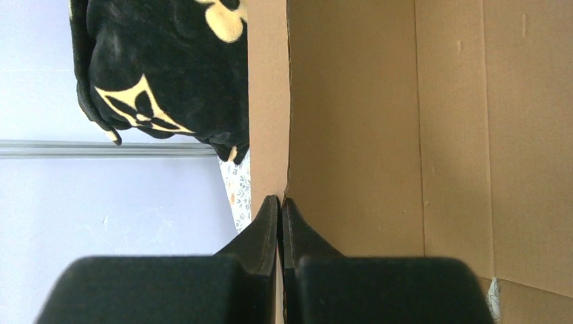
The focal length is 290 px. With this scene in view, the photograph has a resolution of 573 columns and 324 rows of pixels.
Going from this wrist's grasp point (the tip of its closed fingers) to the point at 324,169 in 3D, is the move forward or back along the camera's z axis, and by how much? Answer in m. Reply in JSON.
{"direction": "forward", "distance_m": 0.072}

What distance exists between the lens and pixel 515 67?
21.0 centimetres

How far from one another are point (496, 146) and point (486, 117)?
2.5 cm

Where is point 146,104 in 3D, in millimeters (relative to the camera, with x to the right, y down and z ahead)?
(-220, -94, 451)

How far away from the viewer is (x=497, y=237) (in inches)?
8.72

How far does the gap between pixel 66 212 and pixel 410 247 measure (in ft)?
2.245

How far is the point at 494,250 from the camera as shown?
223 millimetres

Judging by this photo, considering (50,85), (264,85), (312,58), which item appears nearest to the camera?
(264,85)

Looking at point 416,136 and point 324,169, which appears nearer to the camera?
point 324,169

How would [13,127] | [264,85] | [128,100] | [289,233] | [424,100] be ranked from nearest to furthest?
[289,233] → [264,85] → [424,100] → [128,100] → [13,127]

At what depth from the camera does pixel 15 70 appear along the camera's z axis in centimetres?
51.9

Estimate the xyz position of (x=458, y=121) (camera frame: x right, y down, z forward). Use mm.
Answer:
(145, -37, 245)

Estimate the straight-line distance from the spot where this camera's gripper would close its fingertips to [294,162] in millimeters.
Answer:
63

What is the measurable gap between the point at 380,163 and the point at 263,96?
0.134 meters

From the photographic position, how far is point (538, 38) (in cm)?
19.8

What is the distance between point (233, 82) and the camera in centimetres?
43.1

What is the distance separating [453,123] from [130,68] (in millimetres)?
420

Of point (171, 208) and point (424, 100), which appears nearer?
point (424, 100)

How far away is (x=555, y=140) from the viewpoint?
19.2cm

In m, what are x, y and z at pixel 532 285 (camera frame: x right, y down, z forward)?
(0.174, 0.085, 0.204)

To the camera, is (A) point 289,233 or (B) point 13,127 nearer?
(A) point 289,233

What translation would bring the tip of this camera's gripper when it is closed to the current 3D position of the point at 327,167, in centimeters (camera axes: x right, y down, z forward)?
(3.2, -1.7, 7.4)

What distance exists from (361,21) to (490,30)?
99mm

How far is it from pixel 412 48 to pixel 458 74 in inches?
1.99

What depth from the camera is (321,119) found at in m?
0.222

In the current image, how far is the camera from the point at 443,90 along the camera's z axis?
0.837 ft

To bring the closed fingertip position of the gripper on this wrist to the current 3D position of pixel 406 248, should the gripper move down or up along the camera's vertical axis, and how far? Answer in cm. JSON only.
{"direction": "down", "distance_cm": 5.6}
